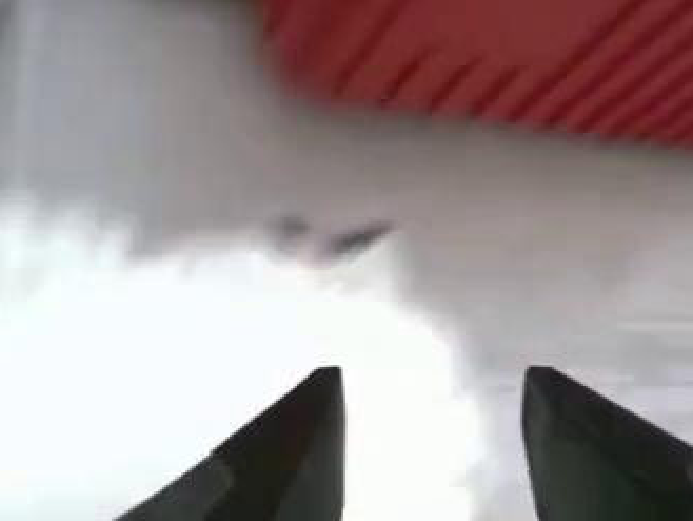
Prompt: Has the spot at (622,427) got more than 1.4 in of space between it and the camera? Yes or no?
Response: Yes

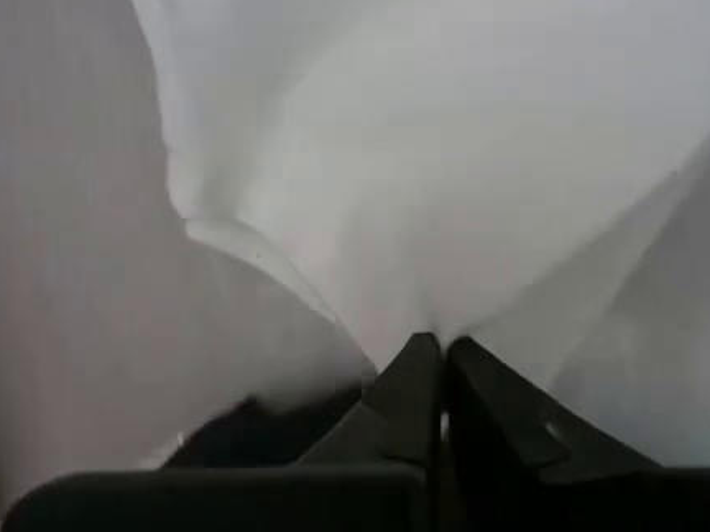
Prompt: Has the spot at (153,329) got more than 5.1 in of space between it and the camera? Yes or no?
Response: Yes

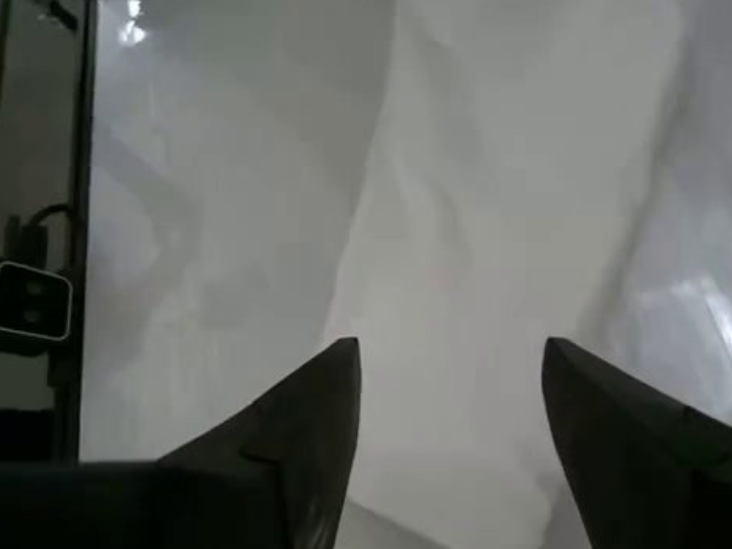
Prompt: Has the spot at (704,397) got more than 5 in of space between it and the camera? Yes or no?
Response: Yes

